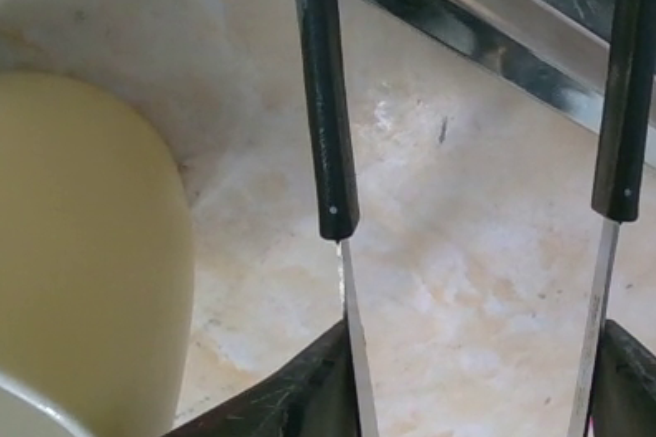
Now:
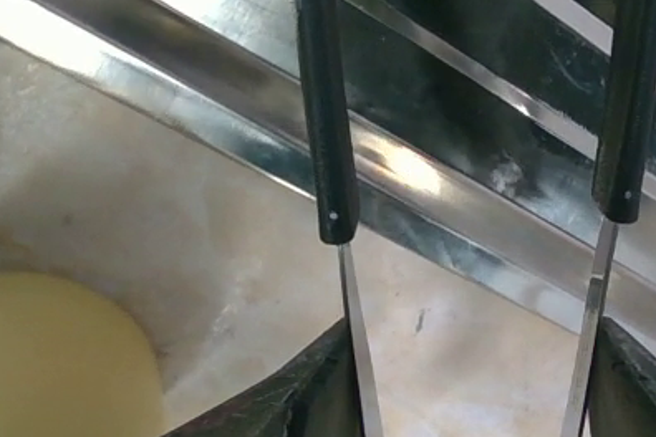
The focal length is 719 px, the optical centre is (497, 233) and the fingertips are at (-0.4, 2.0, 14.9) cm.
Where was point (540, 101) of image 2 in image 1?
out of view
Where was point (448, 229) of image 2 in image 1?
[470, 12]
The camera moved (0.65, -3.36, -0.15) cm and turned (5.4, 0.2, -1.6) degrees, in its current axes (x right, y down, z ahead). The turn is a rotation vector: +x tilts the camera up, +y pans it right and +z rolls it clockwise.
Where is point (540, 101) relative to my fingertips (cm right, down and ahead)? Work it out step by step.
In image 1: out of view, so can't triangulate
Estimated depth ~ 17.1 cm
Right of the camera = (x - centre x) * depth / focal length = (540 - 497) * 17.1 / 719 = 1.0 cm
Down from the camera = (y - centre y) * depth / focal length = (101 - 233) * 17.1 / 719 = -3.1 cm
From the fingertips = (right, down, depth) - fingertips = (1.0, -3.1, 17.1) - (-0.4, 2.0, 14.9) = (1.4, -5.1, 2.2) cm
Would closing now pinch that exact spot? no
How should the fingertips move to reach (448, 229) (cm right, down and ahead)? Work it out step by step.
In image 1: (470, 12)
Lens distortion: small
Without the rotation = (470, 12) rotated by (-5.4, -0.2, 1.6) degrees = (473, 84)
Parallax in y = 84 - 229 = -145 px
Pixels from centre = 84 - 233 = -149 px
Depth = (focal length * move down - pixels from centre * move ahead) / parallax = (719 * (-3.36) - (-149) * (-0.15)) / (-145) = (-2415.84 - 22.35) / (-145) = -2438.19 / (-145) = 16.8 cm
Right of the camera = (x - centre x) * depth / focal length = (448 - 497) * 16.8 / 719 = -1.1 cm
Down from the camera = (y - centre y) * depth / focal length = (229 - 233) * 16.8 / 719 = -0.1 cm
From the fingertips = (right, down, depth) - fingertips = (-1.1, -0.1, 16.8) - (-0.4, 2.0, 14.9) = (-0.7, -2.1, 1.9) cm
Would closing now pinch that exact spot? no
